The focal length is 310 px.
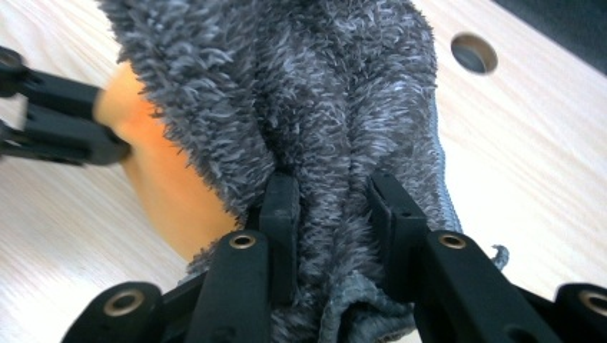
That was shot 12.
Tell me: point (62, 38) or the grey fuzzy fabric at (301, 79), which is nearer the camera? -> The grey fuzzy fabric at (301, 79).
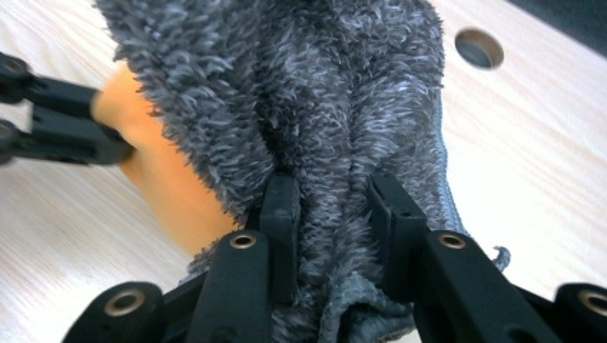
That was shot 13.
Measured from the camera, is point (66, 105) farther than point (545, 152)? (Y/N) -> N.
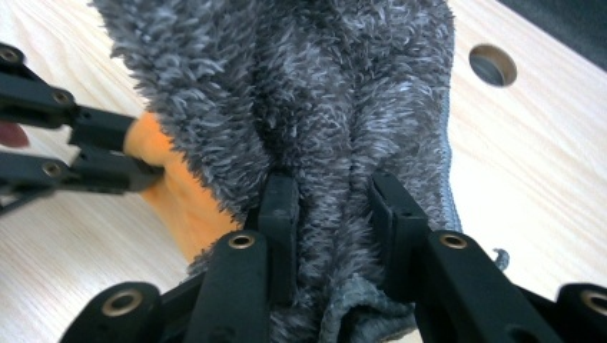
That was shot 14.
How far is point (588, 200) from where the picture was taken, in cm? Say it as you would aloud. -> Twenty-six centimetres.
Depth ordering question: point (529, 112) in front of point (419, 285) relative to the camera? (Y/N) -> N.
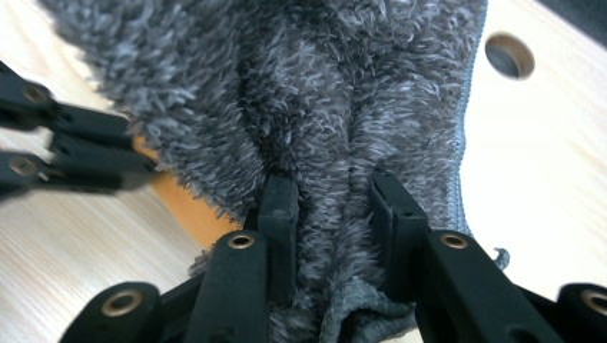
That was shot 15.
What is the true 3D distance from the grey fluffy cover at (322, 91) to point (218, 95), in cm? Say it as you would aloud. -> Three centimetres.
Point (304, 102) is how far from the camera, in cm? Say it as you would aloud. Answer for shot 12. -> Nine centimetres.
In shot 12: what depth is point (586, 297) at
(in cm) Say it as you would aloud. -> Six centimetres.
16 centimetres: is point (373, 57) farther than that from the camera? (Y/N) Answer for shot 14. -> N.
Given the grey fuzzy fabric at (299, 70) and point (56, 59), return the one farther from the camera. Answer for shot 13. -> Point (56, 59).
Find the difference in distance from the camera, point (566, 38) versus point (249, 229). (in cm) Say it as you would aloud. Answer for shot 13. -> Twenty-four centimetres.
